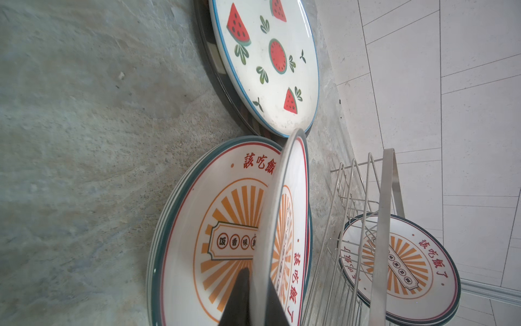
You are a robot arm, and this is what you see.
Which way — right or left — should the gripper move to line up with the plate seen at [263, 31]? right
Judging by depth from the camera, is the rack seen at [333, 306] farther or closer than the plate seen at [263, 31]? farther
In the wrist camera image, which vertical direction is the rack seen at [333, 306] from the plate seen at [263, 31]? Reply with down or up. down
Which horizontal side of the robot's hand does the rack seen at [333, 306] occupy in the photo? right
